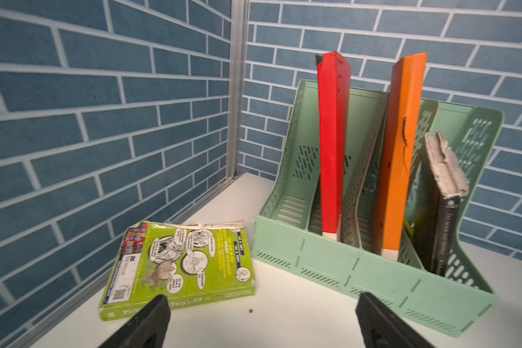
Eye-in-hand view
Which way must you shift to be aligned with the dark book at (443, 183): left or right?
Answer: right
How far are the gripper fingertips from the green book at (190, 263)? [millimeters]
Answer: 233
How far ahead of the fingertips is the dark book at (443, 183), measured along the gripper's pointing direction? [millimeters]
Answer: 141
